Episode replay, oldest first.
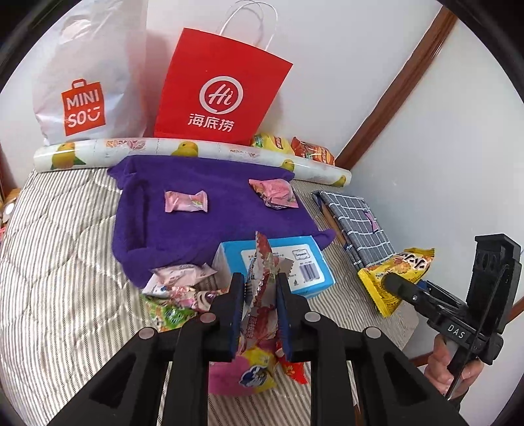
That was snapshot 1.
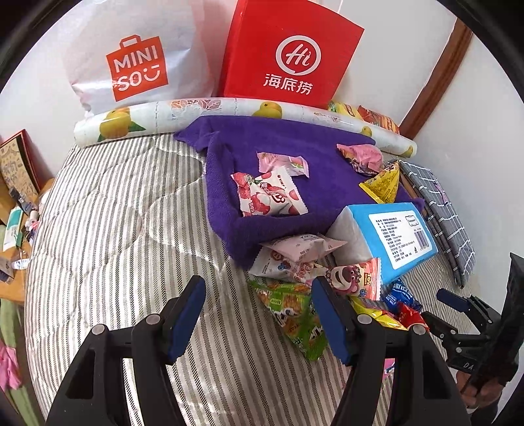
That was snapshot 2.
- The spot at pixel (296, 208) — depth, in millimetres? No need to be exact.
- Roughly 221 mm.
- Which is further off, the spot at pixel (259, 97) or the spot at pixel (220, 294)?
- The spot at pixel (259, 97).
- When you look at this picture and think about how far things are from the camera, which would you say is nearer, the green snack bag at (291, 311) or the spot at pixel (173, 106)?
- The green snack bag at (291, 311).
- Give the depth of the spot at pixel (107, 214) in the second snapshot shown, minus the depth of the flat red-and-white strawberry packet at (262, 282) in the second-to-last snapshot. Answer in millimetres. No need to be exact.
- 79 mm.
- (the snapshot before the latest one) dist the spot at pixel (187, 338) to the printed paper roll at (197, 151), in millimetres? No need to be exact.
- Roughly 355 mm.
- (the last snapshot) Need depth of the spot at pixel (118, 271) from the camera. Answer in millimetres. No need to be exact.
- Roughly 155 mm.
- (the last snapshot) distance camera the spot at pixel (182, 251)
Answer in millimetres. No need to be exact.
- Roughly 185 mm.
